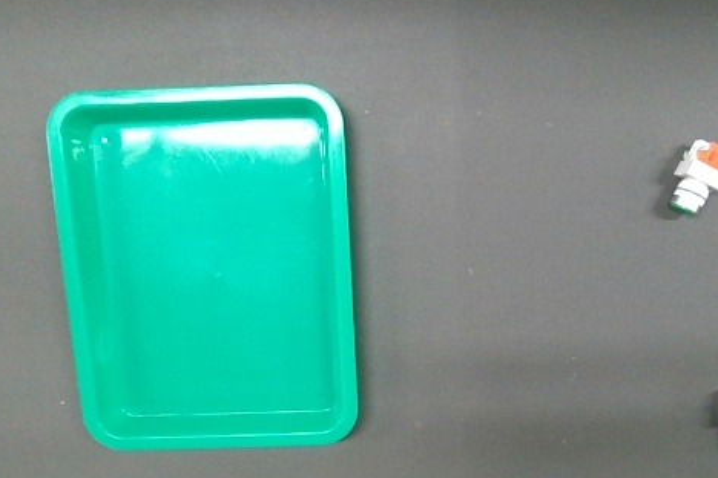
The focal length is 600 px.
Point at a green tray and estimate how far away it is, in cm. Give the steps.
Location: (203, 196)
Endpoints: (193, 90), (211, 446)
Apparent span = sqrt((211 - 193)^2 + (446 - 90)^2) = 356 px
True span: about 33.0 cm
Distance = focal length * true span / apparent span = 600 * 33.0 / 356 = 55.6 cm
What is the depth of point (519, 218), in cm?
55.9
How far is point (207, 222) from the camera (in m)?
0.562
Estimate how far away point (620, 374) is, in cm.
58.4
